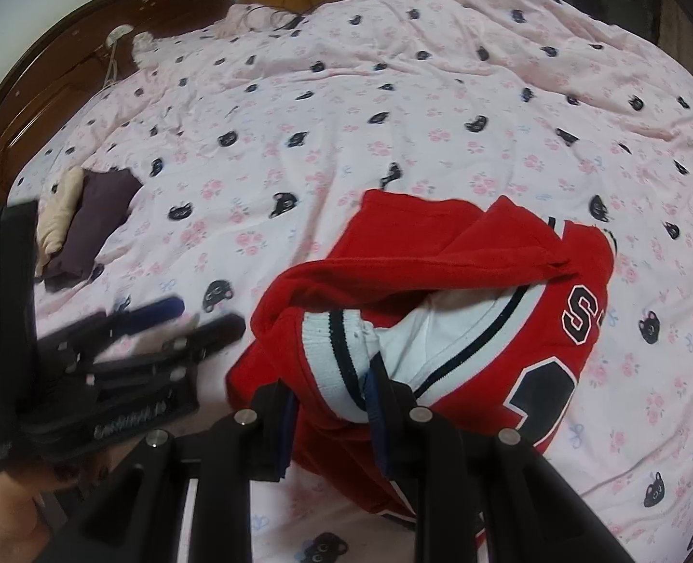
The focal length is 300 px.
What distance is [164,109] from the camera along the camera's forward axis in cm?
55.1

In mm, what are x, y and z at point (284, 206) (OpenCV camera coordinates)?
(-58, -71, 274)

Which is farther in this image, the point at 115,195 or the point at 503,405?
the point at 115,195

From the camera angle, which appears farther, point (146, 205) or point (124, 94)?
point (124, 94)

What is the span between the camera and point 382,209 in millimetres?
231

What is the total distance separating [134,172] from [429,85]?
501 mm

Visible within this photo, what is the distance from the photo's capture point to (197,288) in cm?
23.9

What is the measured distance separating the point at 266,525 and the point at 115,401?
12.1 centimetres

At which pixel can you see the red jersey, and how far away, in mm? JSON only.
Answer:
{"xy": [436, 267], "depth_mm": 118}

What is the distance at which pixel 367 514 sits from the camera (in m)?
0.128

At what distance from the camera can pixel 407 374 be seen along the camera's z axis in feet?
0.348

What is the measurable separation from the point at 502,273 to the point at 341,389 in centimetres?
7.9

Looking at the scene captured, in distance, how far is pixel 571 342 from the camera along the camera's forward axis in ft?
0.317

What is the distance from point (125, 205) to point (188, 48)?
0.741 metres

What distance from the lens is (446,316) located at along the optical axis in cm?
11.7

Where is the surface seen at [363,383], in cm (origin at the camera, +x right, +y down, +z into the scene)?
(0.6, 3.4, 9.6)

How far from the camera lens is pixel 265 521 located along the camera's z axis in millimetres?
133

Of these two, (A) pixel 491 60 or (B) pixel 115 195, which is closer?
(B) pixel 115 195
